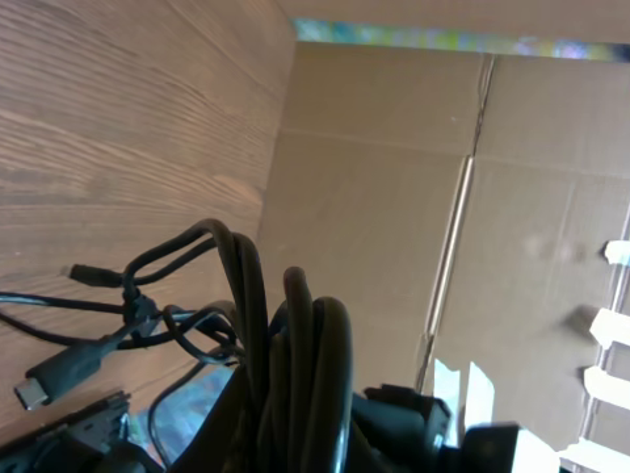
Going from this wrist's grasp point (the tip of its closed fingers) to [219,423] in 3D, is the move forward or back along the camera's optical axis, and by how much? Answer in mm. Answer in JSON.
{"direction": "back", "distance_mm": 29}

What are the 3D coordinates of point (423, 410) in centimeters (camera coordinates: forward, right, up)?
(26.1, 6.5, -10.5)

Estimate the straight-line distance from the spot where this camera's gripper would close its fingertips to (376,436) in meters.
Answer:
0.172

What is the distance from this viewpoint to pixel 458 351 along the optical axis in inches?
35.86

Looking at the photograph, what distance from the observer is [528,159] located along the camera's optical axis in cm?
87.3

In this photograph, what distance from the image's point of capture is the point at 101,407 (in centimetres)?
59.6

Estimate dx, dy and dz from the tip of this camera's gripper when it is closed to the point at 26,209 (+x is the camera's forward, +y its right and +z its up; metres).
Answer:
(0.337, -0.299, 0.062)

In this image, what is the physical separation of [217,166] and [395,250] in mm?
422

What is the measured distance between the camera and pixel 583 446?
847 mm

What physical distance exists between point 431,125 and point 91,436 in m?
0.835

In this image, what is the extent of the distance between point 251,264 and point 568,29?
0.900 metres

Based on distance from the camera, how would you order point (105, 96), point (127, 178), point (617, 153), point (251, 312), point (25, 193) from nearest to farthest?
1. point (251, 312)
2. point (25, 193)
3. point (105, 96)
4. point (127, 178)
5. point (617, 153)

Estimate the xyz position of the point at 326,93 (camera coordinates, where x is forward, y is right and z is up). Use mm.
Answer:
(989, 25, 329)

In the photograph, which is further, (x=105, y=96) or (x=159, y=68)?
(x=159, y=68)

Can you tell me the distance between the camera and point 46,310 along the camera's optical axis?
483mm

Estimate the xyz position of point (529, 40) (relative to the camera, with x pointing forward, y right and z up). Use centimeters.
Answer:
(84.8, 41.5, 38.1)

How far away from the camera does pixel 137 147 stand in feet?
1.880

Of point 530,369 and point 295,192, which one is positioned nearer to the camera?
point 530,369

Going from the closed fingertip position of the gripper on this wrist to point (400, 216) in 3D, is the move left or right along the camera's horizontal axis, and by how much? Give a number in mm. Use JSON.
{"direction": "right", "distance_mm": 192}

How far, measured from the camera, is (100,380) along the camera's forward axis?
60.1 centimetres

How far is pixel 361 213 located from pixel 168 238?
1.455ft

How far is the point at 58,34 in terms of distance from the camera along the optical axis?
0.426 m

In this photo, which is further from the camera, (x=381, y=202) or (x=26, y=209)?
(x=381, y=202)

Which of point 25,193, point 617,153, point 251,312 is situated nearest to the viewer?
point 251,312

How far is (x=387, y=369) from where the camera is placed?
3.120 ft

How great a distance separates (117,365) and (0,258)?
279 millimetres

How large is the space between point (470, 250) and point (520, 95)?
1.069 feet
